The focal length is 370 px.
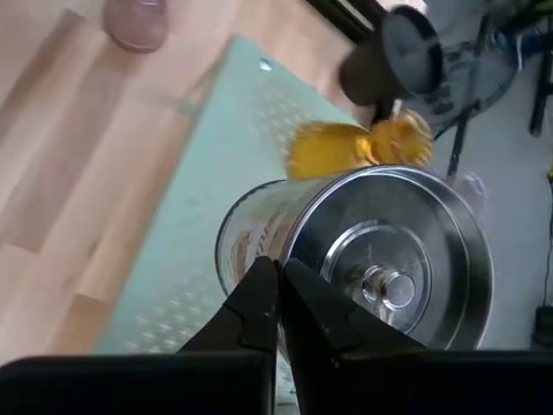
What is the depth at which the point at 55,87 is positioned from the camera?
0.34m

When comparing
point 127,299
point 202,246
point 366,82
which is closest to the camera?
point 127,299

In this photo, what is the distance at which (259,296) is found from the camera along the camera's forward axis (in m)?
0.08

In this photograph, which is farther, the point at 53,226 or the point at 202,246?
the point at 53,226

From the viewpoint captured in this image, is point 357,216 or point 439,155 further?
point 439,155

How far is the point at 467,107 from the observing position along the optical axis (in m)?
2.42

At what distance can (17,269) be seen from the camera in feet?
1.03

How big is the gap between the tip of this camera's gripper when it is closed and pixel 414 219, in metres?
0.05

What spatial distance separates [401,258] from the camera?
0.418 feet

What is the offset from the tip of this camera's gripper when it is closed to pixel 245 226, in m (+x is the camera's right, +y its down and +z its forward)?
(-0.015, -0.011, 0.046)

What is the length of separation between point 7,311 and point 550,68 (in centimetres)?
378.1

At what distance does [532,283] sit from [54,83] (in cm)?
318.7

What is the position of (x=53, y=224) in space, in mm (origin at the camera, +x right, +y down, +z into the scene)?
(-210, 16, 334)

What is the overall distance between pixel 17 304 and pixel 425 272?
340mm

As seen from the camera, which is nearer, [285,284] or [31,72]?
[285,284]

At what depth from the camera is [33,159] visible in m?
0.33

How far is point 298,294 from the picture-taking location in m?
0.08

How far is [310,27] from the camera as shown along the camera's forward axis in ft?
1.76

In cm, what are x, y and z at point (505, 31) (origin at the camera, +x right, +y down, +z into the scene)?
(163.7, -126.4, 279.3)

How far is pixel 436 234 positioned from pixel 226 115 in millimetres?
183

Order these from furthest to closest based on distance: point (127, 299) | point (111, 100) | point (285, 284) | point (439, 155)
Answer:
1. point (439, 155)
2. point (111, 100)
3. point (127, 299)
4. point (285, 284)

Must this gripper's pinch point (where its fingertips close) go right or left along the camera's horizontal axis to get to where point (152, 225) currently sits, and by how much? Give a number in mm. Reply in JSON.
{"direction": "left", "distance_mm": 82}

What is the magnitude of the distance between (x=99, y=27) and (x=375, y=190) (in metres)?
0.38

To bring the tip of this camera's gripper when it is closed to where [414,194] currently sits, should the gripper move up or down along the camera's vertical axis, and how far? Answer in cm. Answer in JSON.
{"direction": "up", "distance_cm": 2.3}

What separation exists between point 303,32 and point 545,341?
3.02 m

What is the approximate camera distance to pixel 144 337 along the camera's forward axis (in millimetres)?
225

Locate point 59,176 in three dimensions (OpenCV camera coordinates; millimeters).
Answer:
(-208, -29, 340)
